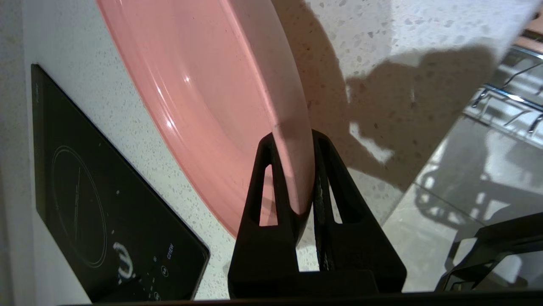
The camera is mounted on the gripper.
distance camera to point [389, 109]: 14.1 cm
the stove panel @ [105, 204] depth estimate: 36.9 cm
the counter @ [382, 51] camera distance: 13.9 cm
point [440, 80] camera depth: 12.6 cm
